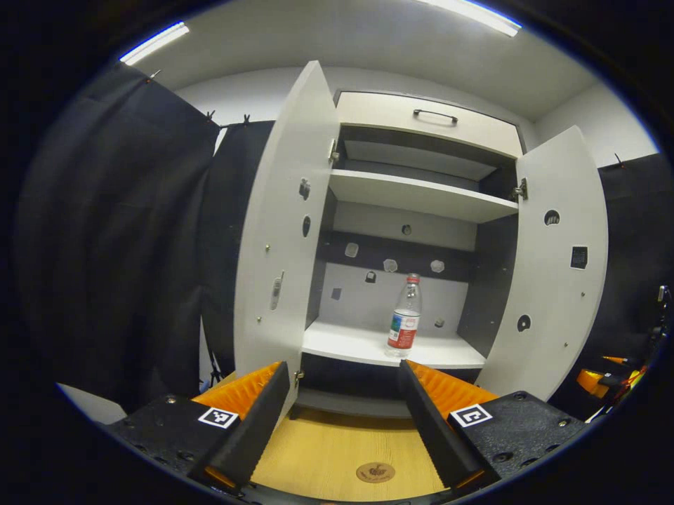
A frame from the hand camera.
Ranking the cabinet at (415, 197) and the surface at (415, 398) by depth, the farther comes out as the cabinet at (415, 197).
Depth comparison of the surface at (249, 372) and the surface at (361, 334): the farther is the surface at (361, 334).
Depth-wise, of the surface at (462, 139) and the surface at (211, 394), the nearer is the surface at (211, 394).
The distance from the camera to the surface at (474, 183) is 66.2 cm.
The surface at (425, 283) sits 72.0 cm from the camera.
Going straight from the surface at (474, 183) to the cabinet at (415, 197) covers 31.1 cm.
